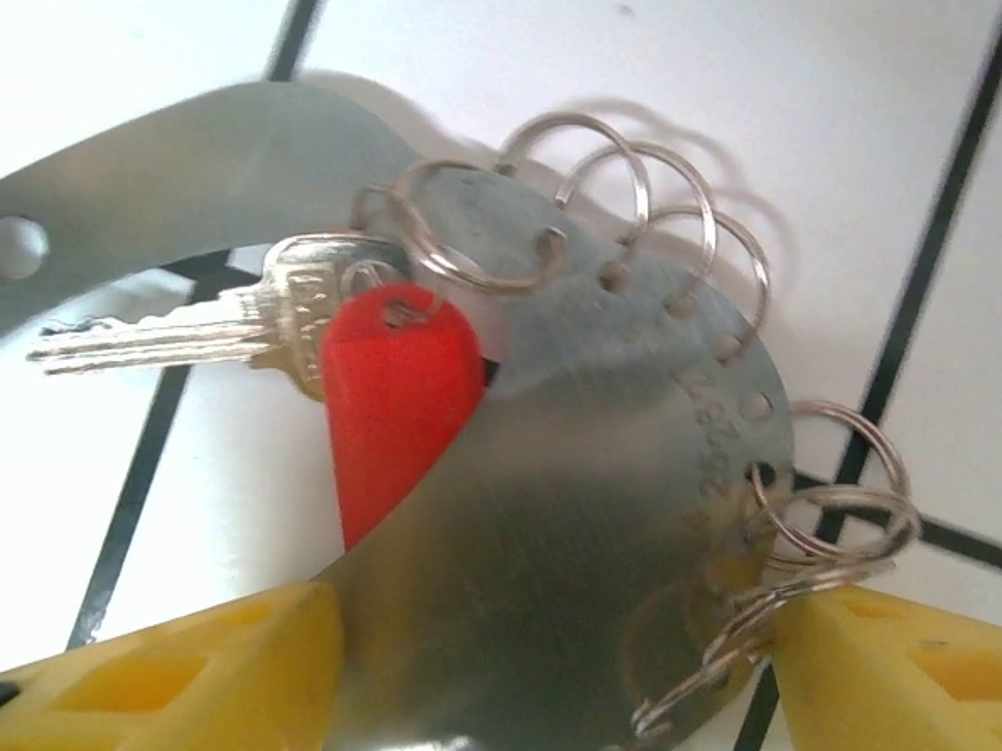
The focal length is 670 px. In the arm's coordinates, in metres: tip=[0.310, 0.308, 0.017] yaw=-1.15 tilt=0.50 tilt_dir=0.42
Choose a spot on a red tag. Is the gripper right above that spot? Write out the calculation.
Red tag: pixel (402, 387)
Going straight down, the gripper lands at: (554, 614)
Gap right in the image: about -0.020 m
Gap up in the image: about 0.032 m
Image right, in the arm's axes = (cos(yaw), sin(yaw)) = (cos(-1.15), sin(-1.15)) = (0.408, -0.913)
Image up, in the arm's axes = (-sin(yaw), cos(yaw)) = (0.913, 0.408)
Move = gap right * image right + gap up * image up = -0.020 * (0.408, -0.913) + 0.032 * (0.913, 0.408) = (0.021, 0.031) m
Target = tip + move = (0.310, 0.308) + (0.021, 0.031) = (0.331, 0.339) m
Distance to move = sqrt(0.021^2 + 0.031^2) = 0.037 m
Lined up (within 0.02 m)? 0.037 >= 0.02, so no
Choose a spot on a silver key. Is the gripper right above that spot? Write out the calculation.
Silver key: pixel (267, 323)
Going straight down, the gripper lands at: (554, 614)
Gap right in the image: about -0.040 m
Gap up in the image: about 0.042 m
Image right, in the arm's axes = (cos(yaw), sin(yaw)) = (cos(-1.15), sin(-1.15)) = (0.408, -0.913)
Image up, in the arm's axes = (-sin(yaw), cos(yaw)) = (0.913, 0.408)
Move = gap right * image right + gap up * image up = -0.040 * (0.408, -0.913) + 0.042 * (0.913, 0.408) = (0.022, 0.054) m
Target = tip + move = (0.310, 0.308) + (0.022, 0.054) = (0.332, 0.362) m
Distance to move = sqrt(0.022^2 + 0.054^2) = 0.058 m
Lined up (within 0.02 m)? 0.058 >= 0.02, so no
